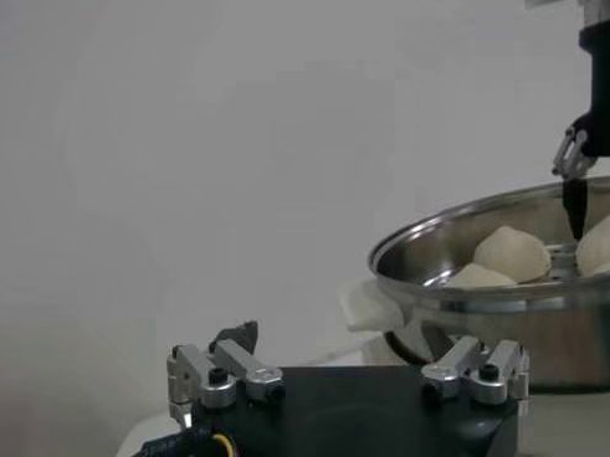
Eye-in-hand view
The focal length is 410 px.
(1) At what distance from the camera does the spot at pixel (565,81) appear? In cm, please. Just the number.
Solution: 63.9
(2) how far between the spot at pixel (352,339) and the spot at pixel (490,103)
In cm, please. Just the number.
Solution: 44.6
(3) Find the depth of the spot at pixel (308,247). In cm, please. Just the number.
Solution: 66.3
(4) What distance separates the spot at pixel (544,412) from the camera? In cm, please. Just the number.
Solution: 25.3
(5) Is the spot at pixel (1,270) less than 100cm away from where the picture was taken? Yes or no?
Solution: yes
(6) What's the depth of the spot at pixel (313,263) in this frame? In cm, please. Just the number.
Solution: 66.7
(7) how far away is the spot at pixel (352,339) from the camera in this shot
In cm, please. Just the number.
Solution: 69.0
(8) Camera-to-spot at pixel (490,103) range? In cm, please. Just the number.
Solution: 63.9
